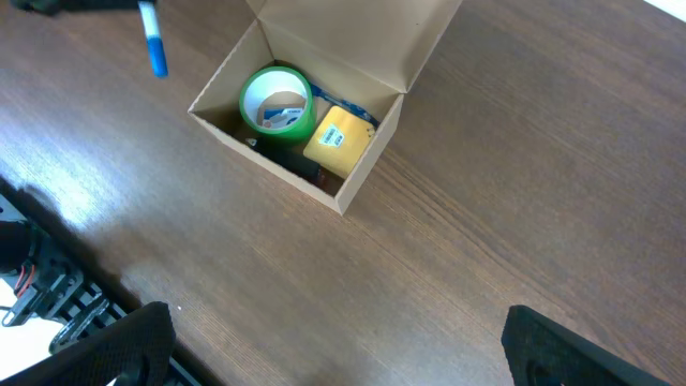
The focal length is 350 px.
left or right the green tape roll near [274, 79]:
left
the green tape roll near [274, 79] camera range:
447 mm
